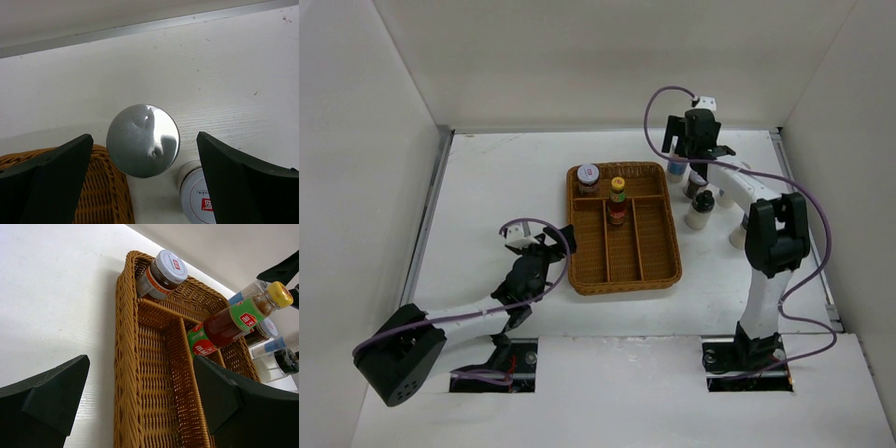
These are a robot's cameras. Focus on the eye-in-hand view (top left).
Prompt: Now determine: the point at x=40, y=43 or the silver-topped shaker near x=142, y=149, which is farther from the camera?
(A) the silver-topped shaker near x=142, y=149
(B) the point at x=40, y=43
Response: (B) the point at x=40, y=43

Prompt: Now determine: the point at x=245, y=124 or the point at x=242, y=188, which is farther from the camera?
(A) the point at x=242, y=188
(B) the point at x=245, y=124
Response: (B) the point at x=245, y=124

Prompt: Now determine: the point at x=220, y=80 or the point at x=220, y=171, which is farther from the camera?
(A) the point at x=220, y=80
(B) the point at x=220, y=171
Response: (A) the point at x=220, y=80

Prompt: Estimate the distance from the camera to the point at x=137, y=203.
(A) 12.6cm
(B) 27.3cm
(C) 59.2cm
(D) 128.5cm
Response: (B) 27.3cm

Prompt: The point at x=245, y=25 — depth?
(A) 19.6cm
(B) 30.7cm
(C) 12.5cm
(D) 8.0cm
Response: (B) 30.7cm

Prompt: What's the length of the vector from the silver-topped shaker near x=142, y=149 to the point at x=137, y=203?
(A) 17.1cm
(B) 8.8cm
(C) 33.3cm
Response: (A) 17.1cm

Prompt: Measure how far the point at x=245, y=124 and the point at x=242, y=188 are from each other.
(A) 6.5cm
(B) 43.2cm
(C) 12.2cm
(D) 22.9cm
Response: (D) 22.9cm

